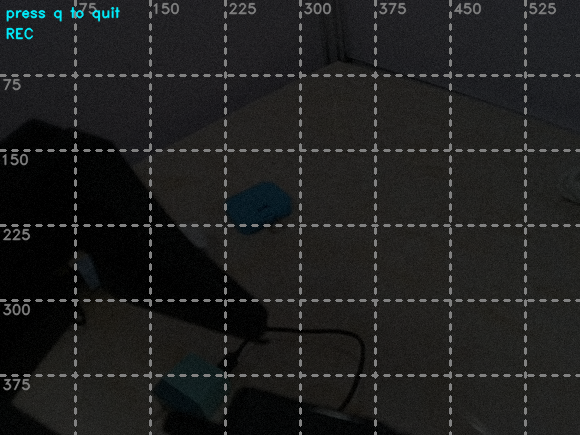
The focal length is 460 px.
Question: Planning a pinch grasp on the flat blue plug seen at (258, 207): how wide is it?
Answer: about 70 mm

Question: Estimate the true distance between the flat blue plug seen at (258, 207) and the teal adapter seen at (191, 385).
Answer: about 220 mm

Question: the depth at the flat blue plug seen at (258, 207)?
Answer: about 492 mm

